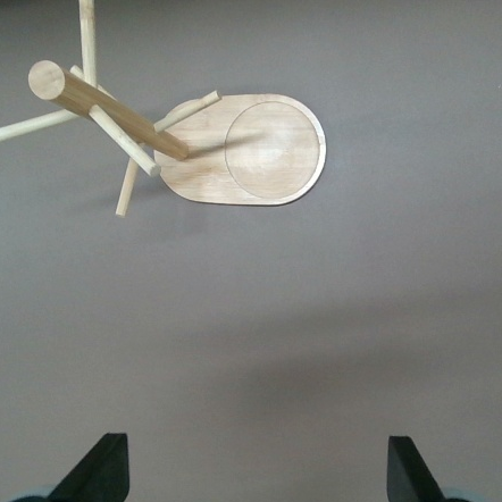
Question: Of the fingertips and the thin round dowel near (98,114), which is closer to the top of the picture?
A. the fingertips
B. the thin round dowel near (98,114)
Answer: B.

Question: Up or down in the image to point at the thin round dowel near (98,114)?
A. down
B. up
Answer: B.

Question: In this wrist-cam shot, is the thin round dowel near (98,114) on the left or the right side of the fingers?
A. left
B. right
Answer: A.

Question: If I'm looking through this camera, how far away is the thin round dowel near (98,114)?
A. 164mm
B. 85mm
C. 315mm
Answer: C.

